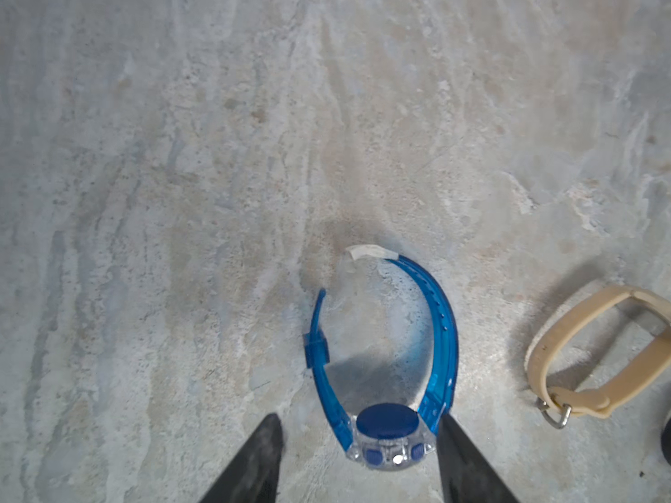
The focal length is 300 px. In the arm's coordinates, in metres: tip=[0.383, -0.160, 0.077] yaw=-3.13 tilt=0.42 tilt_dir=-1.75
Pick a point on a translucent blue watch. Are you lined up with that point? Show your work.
Translucent blue watch: at (385, 429)
Going straight down, the gripper lands at: (350, 352)
Gap right in the image ≈ 0.014 m
Gap up in the image ≈ -0.022 m
Image right, in the arm's axes = (cos(yaw), sin(yaw)) = (cos(-3.13), sin(-3.13)) = (-1.000, -0.012)
Image up, in the arm's axes = (-sin(yaw), cos(yaw)) = (0.012, -1.000)
Move = gap right · image right + gap up · image up = 0.014 · (-1.000, -0.012) + (-0.022) · (0.012, -1.000) = (-0.014, 0.022) m
Target = tip + move = (0.383, -0.160) + (-0.014, 0.022) = (0.369, -0.138) m
Length of the move = √((-0.014)² + 0.022²) = 0.026 m
Lined up (within 0.02 m)? 0.026 ≥ 0.02, so no
